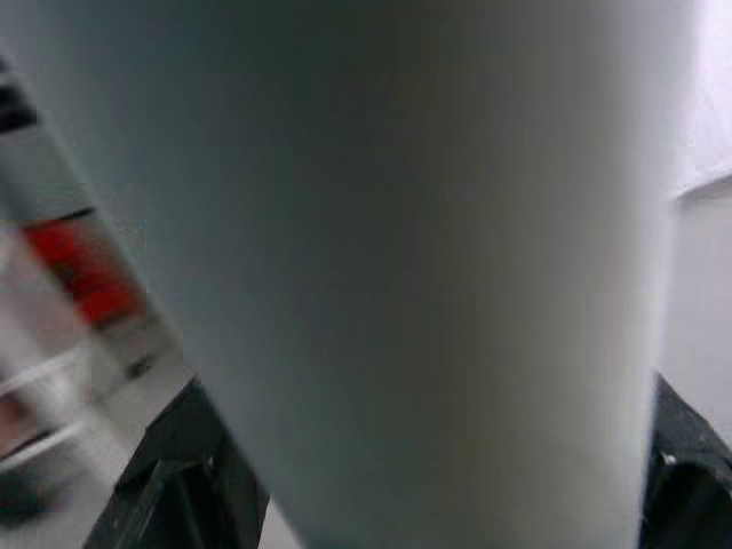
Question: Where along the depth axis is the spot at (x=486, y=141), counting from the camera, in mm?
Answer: It's about 69 millimeters away.

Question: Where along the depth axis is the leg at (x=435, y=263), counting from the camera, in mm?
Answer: It's roughly 47 millimeters from the lens.

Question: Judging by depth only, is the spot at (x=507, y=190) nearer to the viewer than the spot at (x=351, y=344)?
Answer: No

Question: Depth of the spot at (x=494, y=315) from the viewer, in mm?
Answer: Depth: 51 millimeters.

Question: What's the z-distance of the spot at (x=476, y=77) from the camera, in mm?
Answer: The spot at (x=476, y=77) sits about 67 millimeters away.

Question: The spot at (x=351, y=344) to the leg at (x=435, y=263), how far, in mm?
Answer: Looks like 12 millimeters.

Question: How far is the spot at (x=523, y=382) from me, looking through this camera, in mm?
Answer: That's 51 millimeters.

